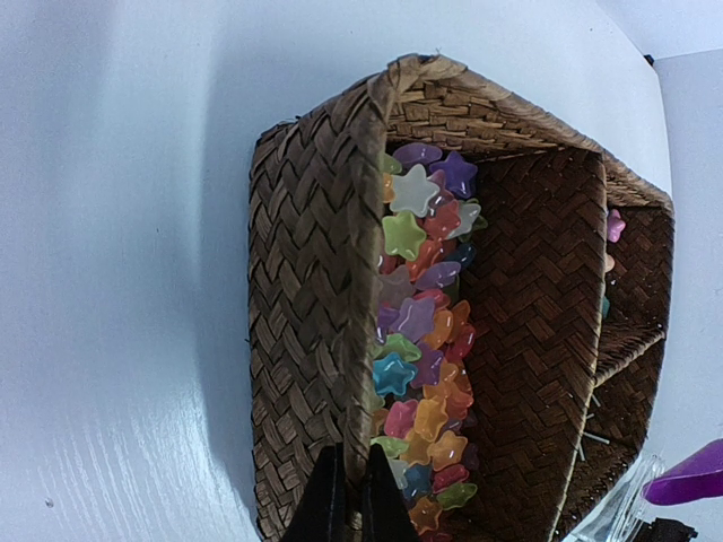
Input: Along the gripper's pointing direction, how far is the fingertip plane from the basket at (311, 294)? Answer in a sentence.
Output: The basket at (311, 294) is 2.2 cm ahead.
Input: how far left-right is the basket at (311, 294) relative to the hand
Tell me briefly.
Output: Looks like 1.0 cm to the left.
